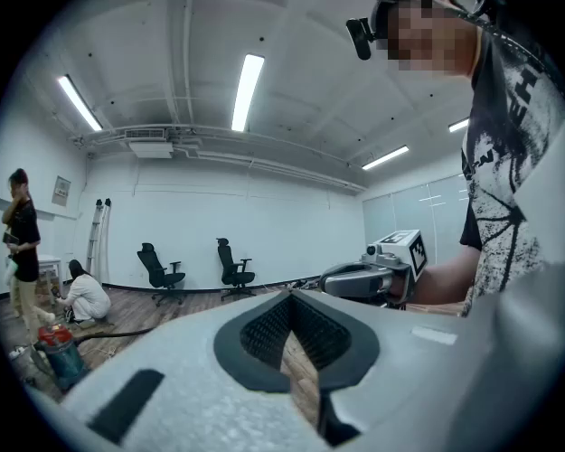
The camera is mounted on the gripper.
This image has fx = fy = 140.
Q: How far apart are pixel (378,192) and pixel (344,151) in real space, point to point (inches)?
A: Roughly 66.5 inches
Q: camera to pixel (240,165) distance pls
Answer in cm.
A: Roughly 305.6 centimeters
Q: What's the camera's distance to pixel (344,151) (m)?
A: Roughly 3.633 meters
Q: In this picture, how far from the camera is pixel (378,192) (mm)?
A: Roughly 3781 millimeters
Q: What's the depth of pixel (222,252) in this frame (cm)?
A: Roughly 236.3 centimeters
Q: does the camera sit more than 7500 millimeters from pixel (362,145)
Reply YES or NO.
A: NO
